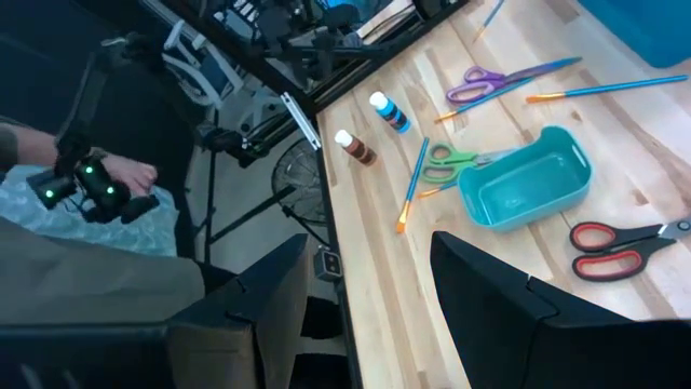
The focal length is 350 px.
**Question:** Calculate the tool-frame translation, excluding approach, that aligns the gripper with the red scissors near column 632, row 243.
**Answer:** Right by 0.324 meters, down by 0.143 meters.

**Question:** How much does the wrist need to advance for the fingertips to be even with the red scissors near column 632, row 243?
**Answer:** 0.259 meters.

